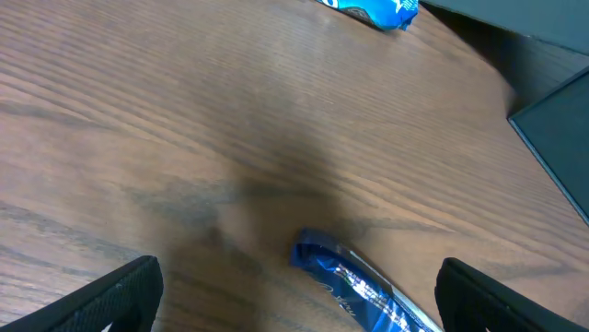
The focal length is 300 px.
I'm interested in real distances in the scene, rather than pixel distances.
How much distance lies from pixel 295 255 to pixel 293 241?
12 millimetres

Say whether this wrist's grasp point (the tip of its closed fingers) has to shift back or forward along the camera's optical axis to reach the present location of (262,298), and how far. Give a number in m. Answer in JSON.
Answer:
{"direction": "forward", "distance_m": 0.086}

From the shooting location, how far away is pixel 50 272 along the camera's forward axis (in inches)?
6.36

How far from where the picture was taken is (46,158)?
18.2cm

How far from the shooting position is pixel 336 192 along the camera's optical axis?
0.22 meters

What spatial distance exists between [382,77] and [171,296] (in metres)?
0.24

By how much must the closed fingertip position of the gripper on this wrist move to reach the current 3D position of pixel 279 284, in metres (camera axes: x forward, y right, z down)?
(0.091, -0.010, 0.040)

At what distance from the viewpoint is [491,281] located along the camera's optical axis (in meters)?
0.07

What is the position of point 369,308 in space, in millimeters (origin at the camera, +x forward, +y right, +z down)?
(180, 44, 86)

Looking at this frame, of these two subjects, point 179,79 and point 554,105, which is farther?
point 554,105

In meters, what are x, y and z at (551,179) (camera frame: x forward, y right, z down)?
(0.274, 0.237, 0.012)

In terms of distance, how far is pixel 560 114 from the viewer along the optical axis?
0.25 metres

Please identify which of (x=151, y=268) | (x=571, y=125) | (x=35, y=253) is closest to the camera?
(x=151, y=268)

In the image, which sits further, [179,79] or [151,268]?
[179,79]

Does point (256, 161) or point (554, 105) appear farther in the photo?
point (554, 105)

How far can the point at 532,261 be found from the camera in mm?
236

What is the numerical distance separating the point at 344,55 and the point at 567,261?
0.25 metres

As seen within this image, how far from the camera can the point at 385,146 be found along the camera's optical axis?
0.24 meters

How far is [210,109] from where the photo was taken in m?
0.22

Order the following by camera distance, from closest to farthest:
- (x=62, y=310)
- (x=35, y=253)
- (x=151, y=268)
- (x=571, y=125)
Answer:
(x=62, y=310)
(x=151, y=268)
(x=35, y=253)
(x=571, y=125)

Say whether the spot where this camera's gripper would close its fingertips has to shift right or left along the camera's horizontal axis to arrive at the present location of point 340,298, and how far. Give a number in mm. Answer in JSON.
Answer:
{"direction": "right", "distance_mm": 29}

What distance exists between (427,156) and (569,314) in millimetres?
157

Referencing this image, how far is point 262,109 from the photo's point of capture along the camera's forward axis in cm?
22.9

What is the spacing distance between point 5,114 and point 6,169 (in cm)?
3.7

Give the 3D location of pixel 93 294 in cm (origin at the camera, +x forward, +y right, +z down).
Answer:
(6.8, -4.7, 2.9)

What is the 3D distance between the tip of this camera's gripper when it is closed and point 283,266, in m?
0.10

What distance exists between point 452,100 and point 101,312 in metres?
0.30
